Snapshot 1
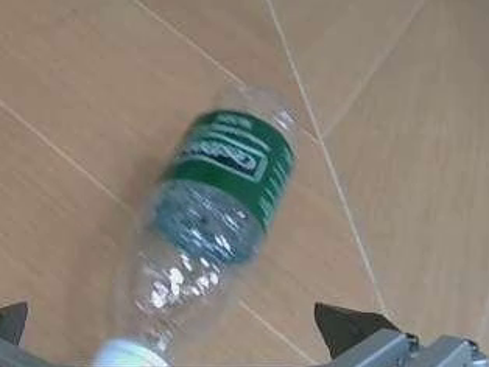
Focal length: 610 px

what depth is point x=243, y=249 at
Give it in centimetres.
~28.1 cm
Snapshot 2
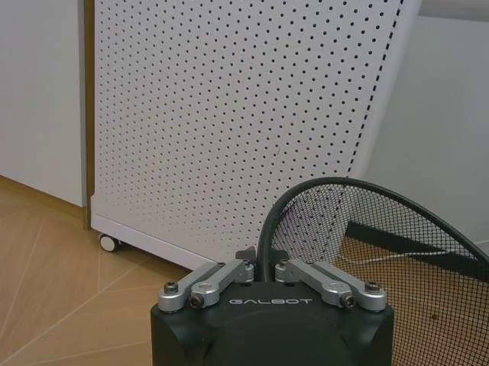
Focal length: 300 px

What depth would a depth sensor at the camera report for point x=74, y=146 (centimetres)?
~72.4 cm
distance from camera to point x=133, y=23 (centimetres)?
~54.1 cm
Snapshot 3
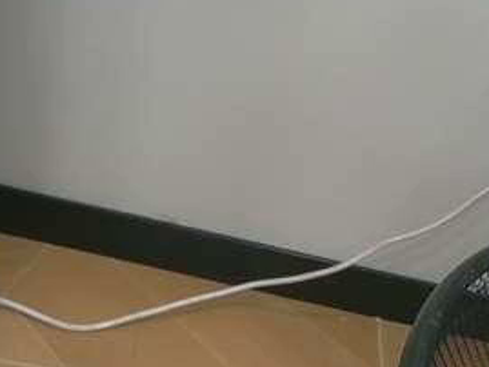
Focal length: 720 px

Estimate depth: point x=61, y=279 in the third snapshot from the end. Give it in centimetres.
~28.3 cm
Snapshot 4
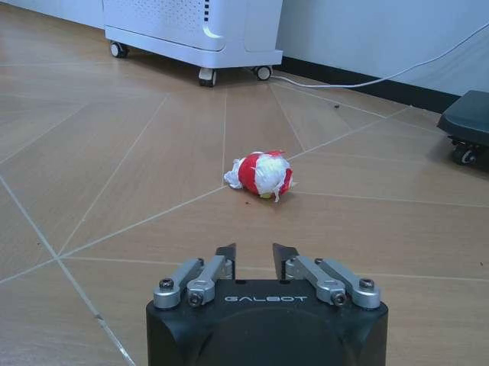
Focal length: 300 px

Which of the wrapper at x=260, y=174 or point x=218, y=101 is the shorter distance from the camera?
The wrapper at x=260, y=174
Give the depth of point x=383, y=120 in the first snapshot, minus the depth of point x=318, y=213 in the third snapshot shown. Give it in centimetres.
-37.4 cm
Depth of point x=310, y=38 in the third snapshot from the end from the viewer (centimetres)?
~44.0 cm
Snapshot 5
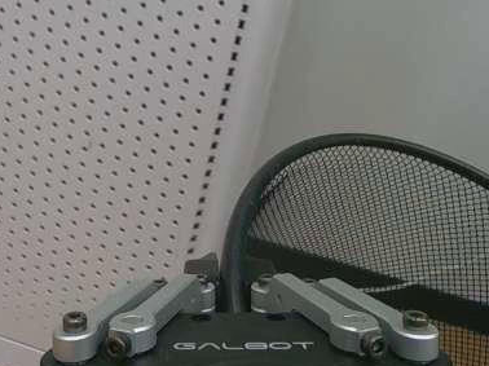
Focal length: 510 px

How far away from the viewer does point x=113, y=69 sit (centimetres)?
~45.7 cm
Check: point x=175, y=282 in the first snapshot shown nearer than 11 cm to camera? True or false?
False
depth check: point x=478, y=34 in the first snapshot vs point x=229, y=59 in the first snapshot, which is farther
Point x=478, y=34 in the first snapshot
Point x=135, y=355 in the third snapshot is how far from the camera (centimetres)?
~71.7 cm
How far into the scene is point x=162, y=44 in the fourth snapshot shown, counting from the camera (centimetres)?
~87.7 cm
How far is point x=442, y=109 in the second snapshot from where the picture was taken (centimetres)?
~84.8 cm
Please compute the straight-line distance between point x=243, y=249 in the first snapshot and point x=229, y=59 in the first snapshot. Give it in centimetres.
~19.0 cm
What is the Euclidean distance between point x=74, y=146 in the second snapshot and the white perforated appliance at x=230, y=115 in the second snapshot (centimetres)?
~44.2 cm
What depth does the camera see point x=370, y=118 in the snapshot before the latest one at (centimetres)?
~77.1 cm
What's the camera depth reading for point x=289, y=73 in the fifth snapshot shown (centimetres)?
~95.9 cm
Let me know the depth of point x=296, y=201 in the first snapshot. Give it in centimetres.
~38.3 cm
